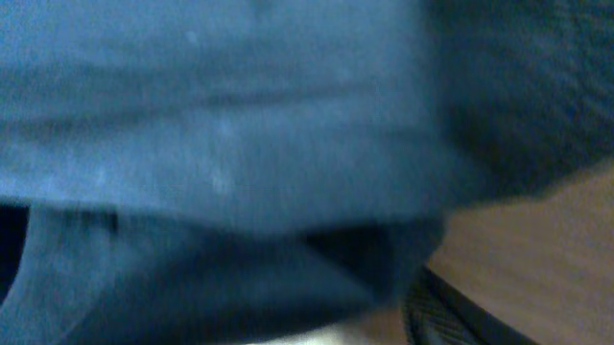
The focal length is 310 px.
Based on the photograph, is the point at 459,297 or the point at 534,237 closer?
the point at 459,297

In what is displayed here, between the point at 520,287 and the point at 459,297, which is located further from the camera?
the point at 520,287

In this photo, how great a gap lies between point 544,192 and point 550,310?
0.114ft

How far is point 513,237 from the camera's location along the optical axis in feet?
0.31

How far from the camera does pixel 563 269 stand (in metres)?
0.09

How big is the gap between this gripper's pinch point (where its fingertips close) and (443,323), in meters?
0.04

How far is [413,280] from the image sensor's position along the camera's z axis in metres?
0.09

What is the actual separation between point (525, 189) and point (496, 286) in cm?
3.1

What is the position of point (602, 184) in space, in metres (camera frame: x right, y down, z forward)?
(0.088, 0.004, 0.091)

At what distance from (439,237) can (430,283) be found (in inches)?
0.86

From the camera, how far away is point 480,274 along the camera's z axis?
9.4 centimetres

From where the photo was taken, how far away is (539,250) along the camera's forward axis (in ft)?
0.30

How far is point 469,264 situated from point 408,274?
0.061 ft

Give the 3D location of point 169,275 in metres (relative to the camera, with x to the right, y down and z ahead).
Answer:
(-0.049, 0.038, 0.113)

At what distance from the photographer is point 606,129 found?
9.2cm

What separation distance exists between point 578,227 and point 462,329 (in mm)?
57

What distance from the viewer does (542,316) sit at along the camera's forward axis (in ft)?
0.30

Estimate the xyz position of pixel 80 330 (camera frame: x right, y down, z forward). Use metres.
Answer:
(-0.083, 0.059, 0.114)

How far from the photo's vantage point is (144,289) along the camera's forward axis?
11.5 cm

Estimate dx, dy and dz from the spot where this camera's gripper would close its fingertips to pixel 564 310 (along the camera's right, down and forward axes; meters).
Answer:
(0.076, 0.006, -0.005)

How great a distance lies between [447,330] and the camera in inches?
2.83
